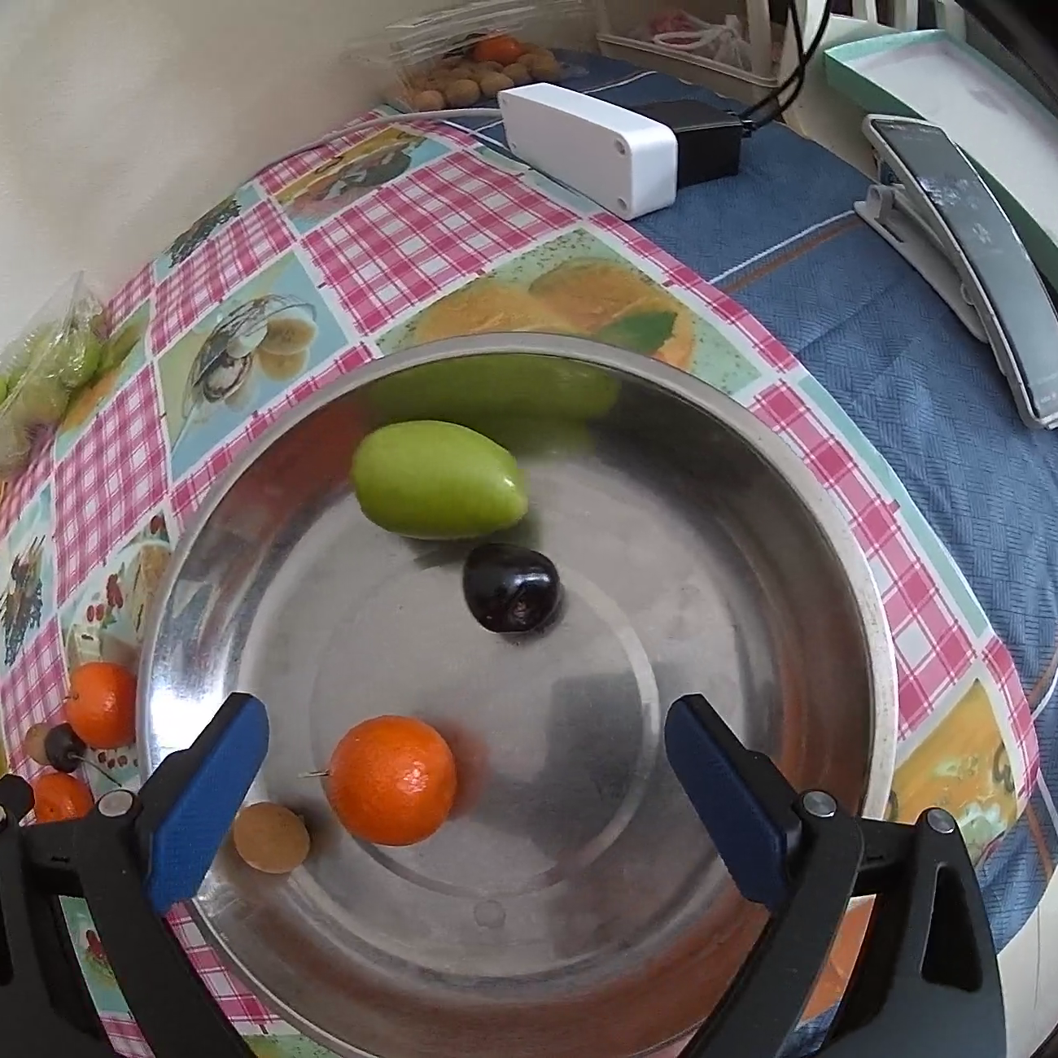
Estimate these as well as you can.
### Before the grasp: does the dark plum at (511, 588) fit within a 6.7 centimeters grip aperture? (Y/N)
Y.

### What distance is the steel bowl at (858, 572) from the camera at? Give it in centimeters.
9.3

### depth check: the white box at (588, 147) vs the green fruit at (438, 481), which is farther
white box

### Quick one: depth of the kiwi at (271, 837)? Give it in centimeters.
13.5

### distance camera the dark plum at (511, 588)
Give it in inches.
5.1

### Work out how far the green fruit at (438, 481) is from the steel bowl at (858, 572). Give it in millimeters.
115

